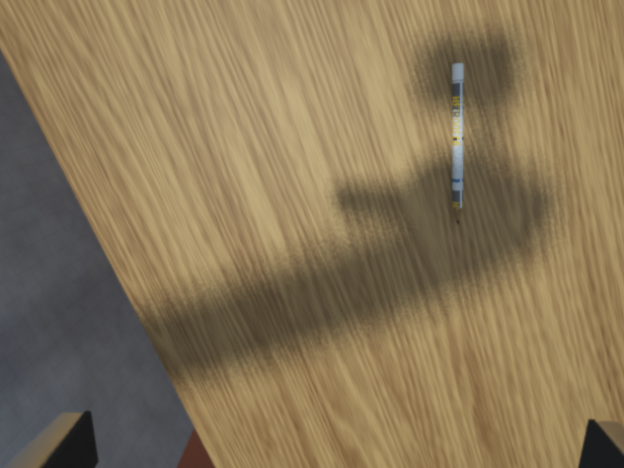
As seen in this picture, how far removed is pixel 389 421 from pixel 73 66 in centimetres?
39.5

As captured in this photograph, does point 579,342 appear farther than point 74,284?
No

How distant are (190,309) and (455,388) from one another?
24.4 cm

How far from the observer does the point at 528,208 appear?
1.180 ft

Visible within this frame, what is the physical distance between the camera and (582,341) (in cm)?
39.1

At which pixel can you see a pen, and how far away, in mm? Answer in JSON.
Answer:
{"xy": [457, 138], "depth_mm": 340}

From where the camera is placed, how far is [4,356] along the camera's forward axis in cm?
52.3

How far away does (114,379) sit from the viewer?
68.3 cm

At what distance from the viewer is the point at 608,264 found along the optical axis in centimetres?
36.9

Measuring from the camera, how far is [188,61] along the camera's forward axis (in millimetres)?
344

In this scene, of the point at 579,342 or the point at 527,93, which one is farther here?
the point at 579,342

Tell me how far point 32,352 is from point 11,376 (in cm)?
4.0

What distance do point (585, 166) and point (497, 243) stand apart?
0.284 feet

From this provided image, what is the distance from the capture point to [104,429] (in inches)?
24.92

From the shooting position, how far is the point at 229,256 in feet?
1.274

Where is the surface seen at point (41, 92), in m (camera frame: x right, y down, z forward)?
(-0.205, -0.108, 0.358)

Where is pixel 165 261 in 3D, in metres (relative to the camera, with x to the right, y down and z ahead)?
(-0.123, 0.023, 0.393)

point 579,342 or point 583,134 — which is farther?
point 579,342
